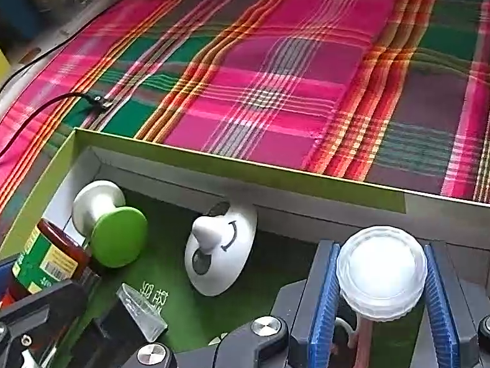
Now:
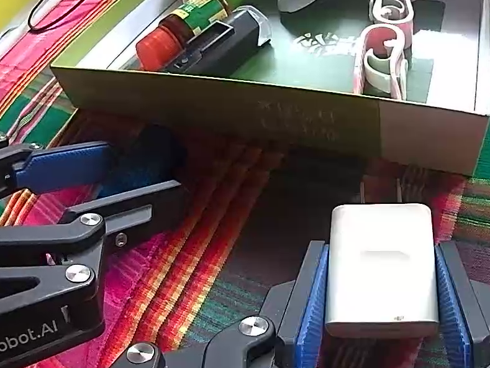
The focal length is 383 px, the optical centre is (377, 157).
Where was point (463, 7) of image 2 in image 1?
hidden
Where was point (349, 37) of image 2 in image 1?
hidden
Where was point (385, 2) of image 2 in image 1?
hidden
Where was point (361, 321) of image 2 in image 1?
out of view
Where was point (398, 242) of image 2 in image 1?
out of view
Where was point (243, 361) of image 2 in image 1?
on the gripper
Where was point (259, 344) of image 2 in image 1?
on the gripper
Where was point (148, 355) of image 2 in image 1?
on the gripper
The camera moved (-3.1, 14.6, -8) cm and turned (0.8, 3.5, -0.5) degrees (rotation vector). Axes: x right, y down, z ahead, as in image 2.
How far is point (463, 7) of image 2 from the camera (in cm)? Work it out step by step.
Match in image 1: hidden, so can't triangulate
Estimated depth ≈ 22.4 cm
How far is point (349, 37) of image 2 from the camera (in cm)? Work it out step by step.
Match in image 1: hidden, so can't triangulate
Estimated depth ≈ 20.8 cm
